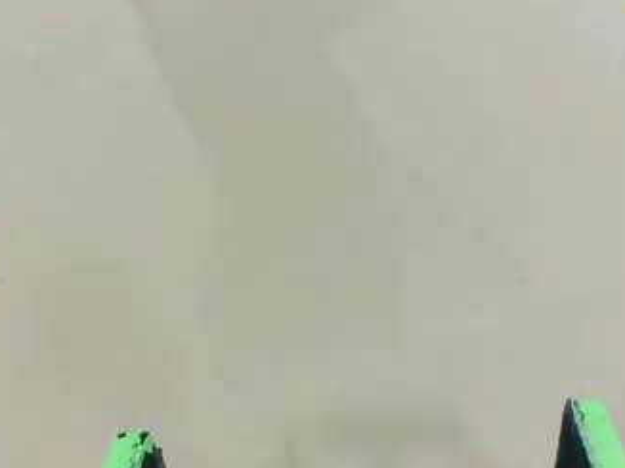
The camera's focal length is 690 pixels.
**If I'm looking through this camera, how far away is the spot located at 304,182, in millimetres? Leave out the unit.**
454

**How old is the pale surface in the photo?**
Can't tell from the photo.

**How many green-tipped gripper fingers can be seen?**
There are two green-tipped gripper fingers.

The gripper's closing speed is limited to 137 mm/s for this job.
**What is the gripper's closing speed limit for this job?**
The closing speed limit is 137 mm/s.

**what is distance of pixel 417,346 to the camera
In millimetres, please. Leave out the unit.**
416

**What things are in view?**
A plain pale surface with soft shadows and two green and black gripper fingertips are in view.

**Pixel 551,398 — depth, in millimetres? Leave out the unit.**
405

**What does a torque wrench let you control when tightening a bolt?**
It lets you control how much turning force is applied to the bolt.

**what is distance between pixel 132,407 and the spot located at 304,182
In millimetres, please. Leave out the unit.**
181

